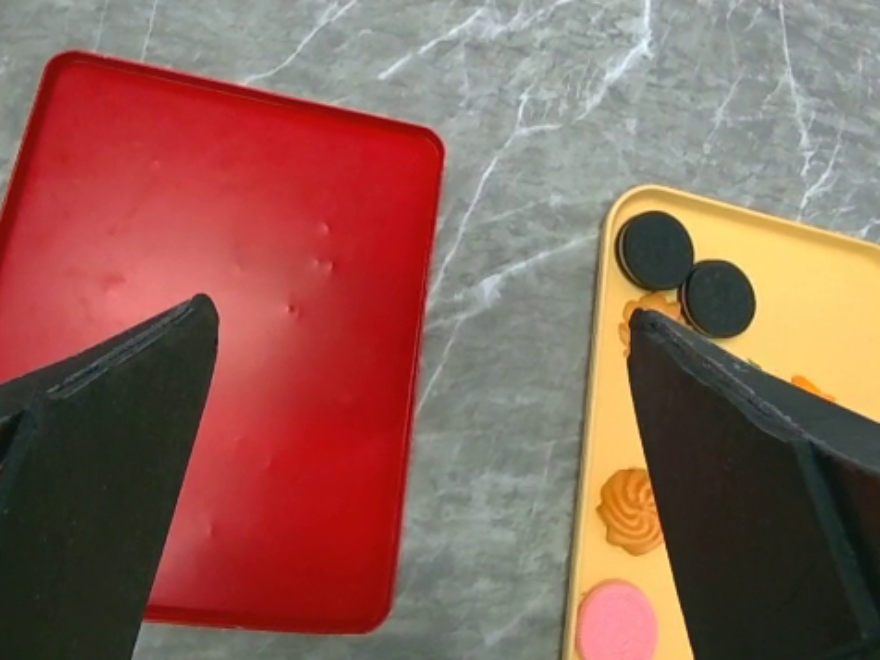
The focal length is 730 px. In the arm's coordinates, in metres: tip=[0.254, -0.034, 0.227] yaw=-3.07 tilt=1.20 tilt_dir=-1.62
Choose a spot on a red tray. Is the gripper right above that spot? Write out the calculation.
Red tray: at (165, 185)
Spot straight below the gripper: (299, 397)
Gap right in the picture ≈ -0.073 m
Gap up in the picture ≈ 0.098 m
Picture right, in the arm's axes = (cos(yaw), sin(yaw)) = (cos(-3.07), sin(-3.07)) = (-0.997, -0.072)
Picture up, in the arm's axes = (-sin(yaw), cos(yaw)) = (0.072, -0.997)
Move = gap right · picture right + gap up · picture up = -0.073 · (-0.997, -0.072) + 0.098 · (0.072, -0.997) = (0.080, -0.092) m
Goal = tip + move = (0.254, -0.034) + (0.080, -0.092) = (0.334, -0.126) m
Distance to move = √(0.080² + (-0.092)²) = 0.122 m
Lined up (within 0.02 m)? 0.122 ≥ 0.02, so no
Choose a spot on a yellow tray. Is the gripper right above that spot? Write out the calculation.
Yellow tray: at (834, 318)
Spot straight below the gripper: (299, 397)
Gap right in the picture ≈ 0.321 m
Gap up in the picture ≈ 0.059 m
Picture right, in the arm's axes = (cos(yaw), sin(yaw)) = (cos(-3.07), sin(-3.07)) = (-0.997, -0.072)
Picture up, in the arm's axes = (-sin(yaw), cos(yaw)) = (0.072, -0.997)
Move = gap right · picture right + gap up · picture up = 0.321 · (-0.997, -0.072) + 0.059 · (0.072, -0.997) = (-0.316, -0.082) m
Goal = tip + move = (0.254, -0.034) + (-0.316, -0.082) = (-0.062, -0.116) m
Distance to move = √((-0.316)² + (-0.082)²) = 0.326 m
Lined up (within 0.02 m)? 0.326 ≥ 0.02, so no
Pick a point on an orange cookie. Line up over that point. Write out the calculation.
Orange cookie: at (629, 516)
Spot straight below the gripper: (299, 397)
Gap right in the picture ≈ 0.169 m
Gap up in the picture ≈ -0.054 m
Picture right, in the arm's axes = (cos(yaw), sin(yaw)) = (cos(-3.07), sin(-3.07)) = (-0.997, -0.072)
Picture up, in the arm's axes = (-sin(yaw), cos(yaw)) = (0.072, -0.997)
Move = gap right · picture right + gap up · picture up = 0.169 · (-0.997, -0.072) + (-0.054) · (0.072, -0.997) = (-0.172, 0.042) m
Goal = tip + move = (0.254, -0.034) + (-0.172, 0.042) = (0.082, 0.008) m
Distance to move = √((-0.172)² + 0.042²) = 0.177 m
Lined up before the move (within 0.02 m)? 0.177 ≥ 0.02, so no
